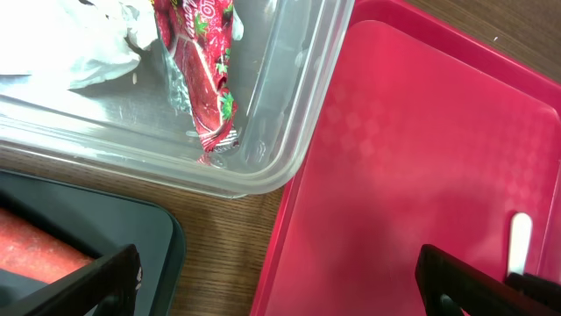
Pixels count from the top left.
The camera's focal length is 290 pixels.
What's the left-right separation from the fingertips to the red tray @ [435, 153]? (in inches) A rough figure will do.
Something like 5 inches to the right.
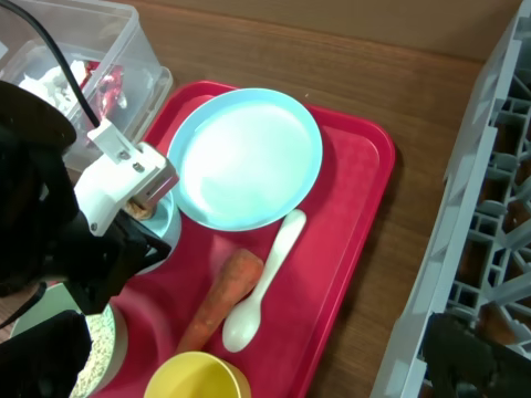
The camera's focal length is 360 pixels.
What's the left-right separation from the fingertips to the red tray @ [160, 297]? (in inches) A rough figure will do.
Something like 4 inches to the left.
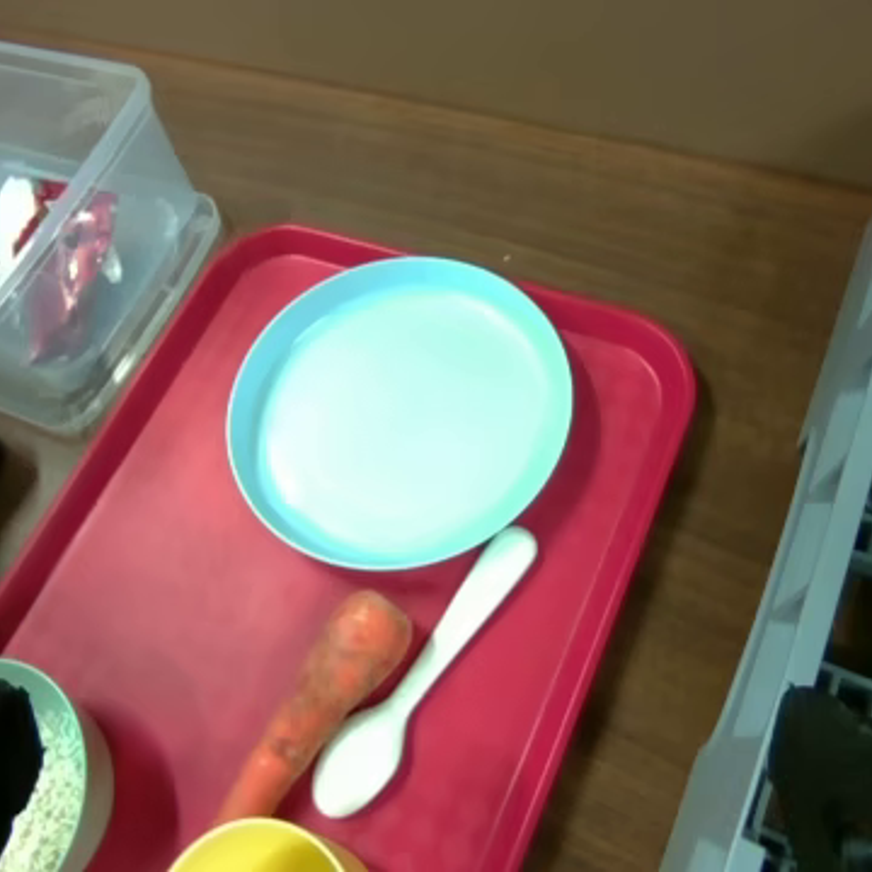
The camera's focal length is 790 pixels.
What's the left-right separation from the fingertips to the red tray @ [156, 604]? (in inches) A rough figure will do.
Something like 5 inches to the left.
